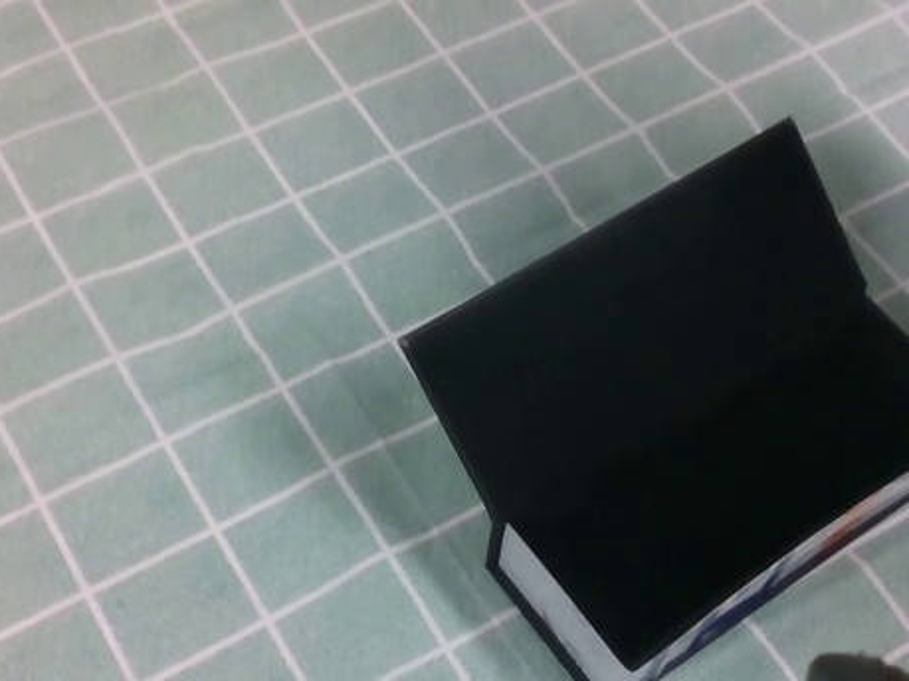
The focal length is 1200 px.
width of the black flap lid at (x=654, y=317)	0.073 m
